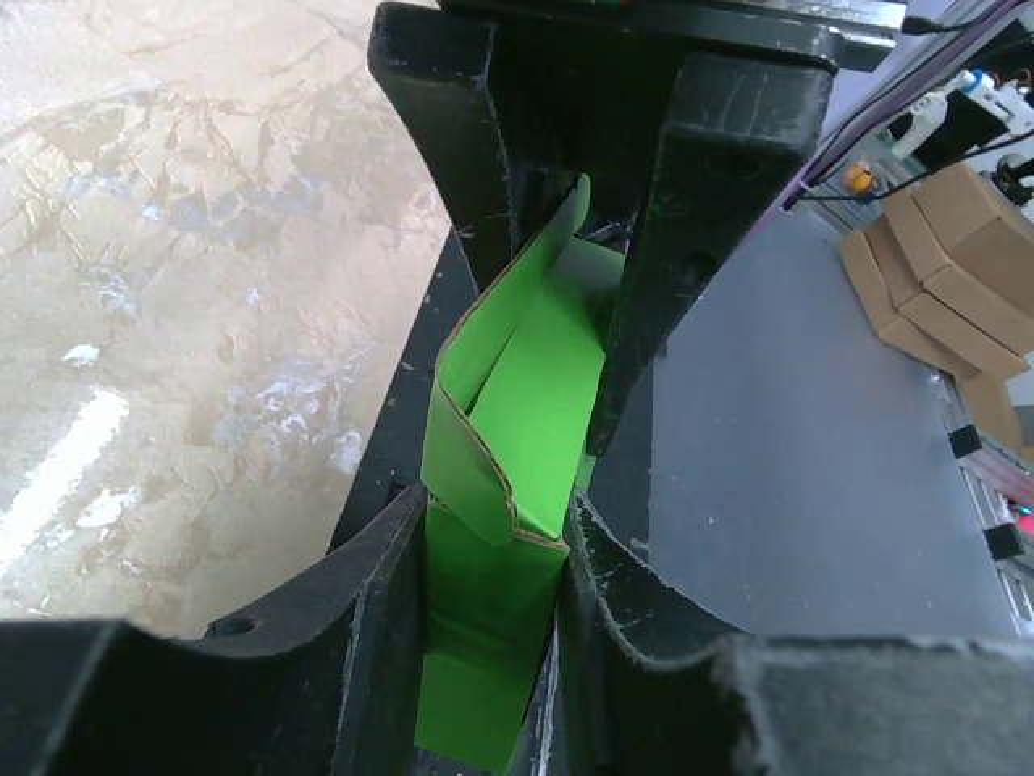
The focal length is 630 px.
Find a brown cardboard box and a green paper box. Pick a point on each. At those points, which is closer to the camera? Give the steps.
Brown cardboard box: pixel (899, 332), depth ~ 66.5 cm
Green paper box: pixel (519, 364), depth ~ 13.1 cm
Depths: 13.1 < 66.5
Closer: green paper box
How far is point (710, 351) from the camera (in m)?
0.46
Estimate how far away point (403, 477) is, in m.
0.27
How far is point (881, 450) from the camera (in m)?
0.53
